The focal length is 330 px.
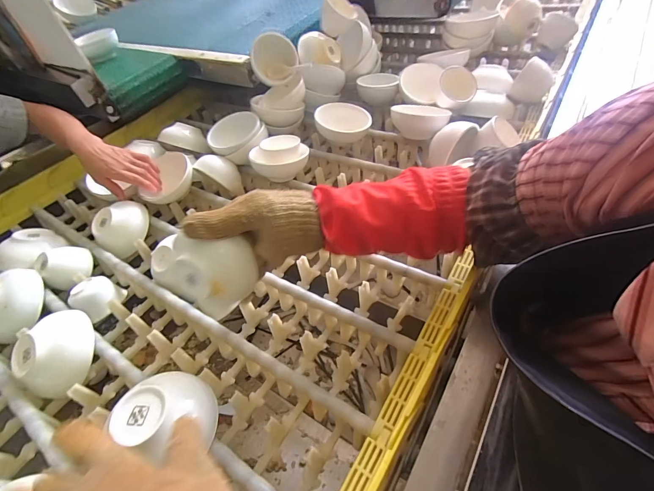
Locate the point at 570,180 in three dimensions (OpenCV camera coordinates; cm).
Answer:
(17.5, -4.6, 23.9)

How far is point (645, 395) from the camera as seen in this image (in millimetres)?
160

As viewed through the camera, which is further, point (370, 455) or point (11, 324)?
point (11, 324)

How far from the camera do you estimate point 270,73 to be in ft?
2.419

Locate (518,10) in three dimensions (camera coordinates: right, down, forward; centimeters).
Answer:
(44.9, -54.9, 77.7)

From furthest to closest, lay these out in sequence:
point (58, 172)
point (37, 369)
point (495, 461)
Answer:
point (58, 172)
point (37, 369)
point (495, 461)

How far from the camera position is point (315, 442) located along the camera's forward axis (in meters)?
0.627

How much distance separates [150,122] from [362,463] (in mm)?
943

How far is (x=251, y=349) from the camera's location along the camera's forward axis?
0.420m

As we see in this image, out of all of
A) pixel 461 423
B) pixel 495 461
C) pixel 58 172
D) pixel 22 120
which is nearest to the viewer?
pixel 495 461

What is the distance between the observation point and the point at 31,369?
16.54 inches

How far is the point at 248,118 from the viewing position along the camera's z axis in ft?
2.334

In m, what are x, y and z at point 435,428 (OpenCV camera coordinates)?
(0.103, 0.173, 0.316)

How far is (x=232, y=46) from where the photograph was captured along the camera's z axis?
0.761 meters

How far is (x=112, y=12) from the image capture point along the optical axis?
1.235 meters

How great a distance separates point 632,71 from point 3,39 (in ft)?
5.899

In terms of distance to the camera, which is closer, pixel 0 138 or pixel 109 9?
pixel 0 138

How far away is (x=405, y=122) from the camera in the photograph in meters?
0.623

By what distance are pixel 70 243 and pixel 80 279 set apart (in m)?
0.128

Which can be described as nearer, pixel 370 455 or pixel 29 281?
pixel 370 455

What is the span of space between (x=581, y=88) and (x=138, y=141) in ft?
4.724

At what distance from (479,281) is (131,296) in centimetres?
55.5

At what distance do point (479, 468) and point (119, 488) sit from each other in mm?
258
